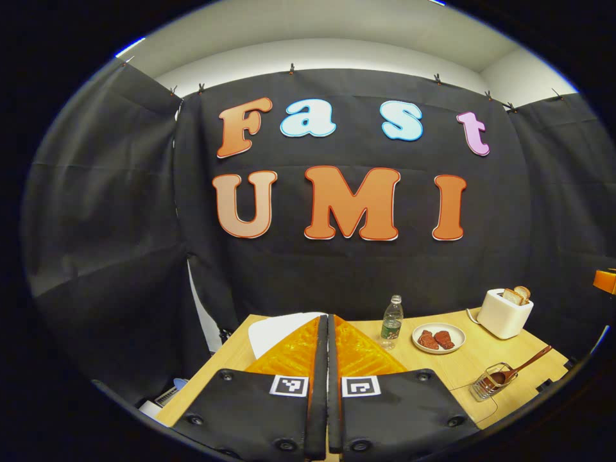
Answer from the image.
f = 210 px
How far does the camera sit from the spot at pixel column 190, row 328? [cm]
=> 88.3cm
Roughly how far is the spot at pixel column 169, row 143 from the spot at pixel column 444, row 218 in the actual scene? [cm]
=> 140.6cm
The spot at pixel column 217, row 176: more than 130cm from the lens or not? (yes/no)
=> No
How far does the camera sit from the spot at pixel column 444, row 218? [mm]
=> 698mm
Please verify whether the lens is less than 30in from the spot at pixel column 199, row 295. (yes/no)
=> No
